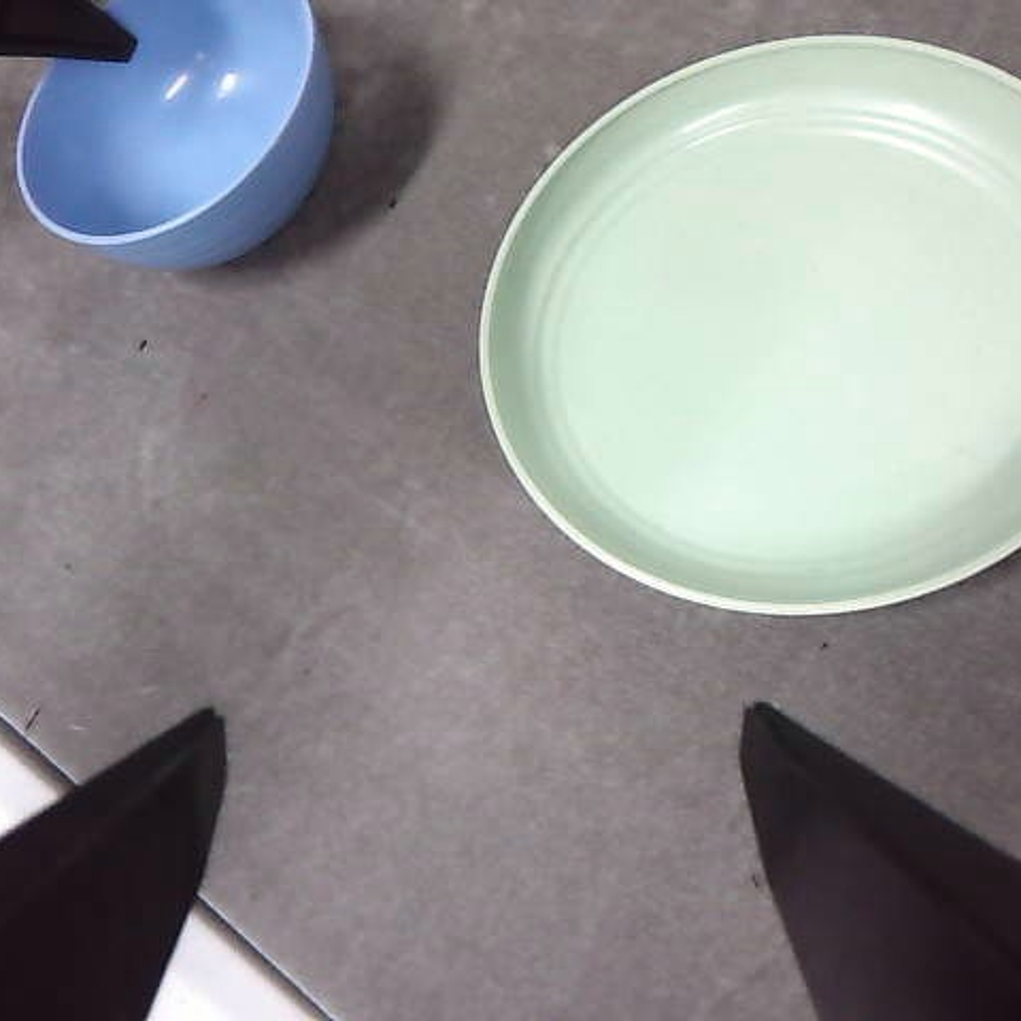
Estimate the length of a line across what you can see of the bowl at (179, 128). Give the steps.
Real span ≈ 12.6 cm
Opposite edges: (18, 135), (330, 135)
Span in pixels = 330 - 18 = 312 px
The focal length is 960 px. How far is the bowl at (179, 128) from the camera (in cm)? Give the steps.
Distance = focal length * real span / span in pixels = 960 * 12.6 / 312 = 38.8 cm
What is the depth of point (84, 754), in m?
0.355
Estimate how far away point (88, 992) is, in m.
0.089
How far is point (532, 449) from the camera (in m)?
0.326
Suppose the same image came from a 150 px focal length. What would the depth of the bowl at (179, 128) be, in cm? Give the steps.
Distance = focal length * real span / span in pixels = 150 * 12.6 / 312 = 6.1 cm
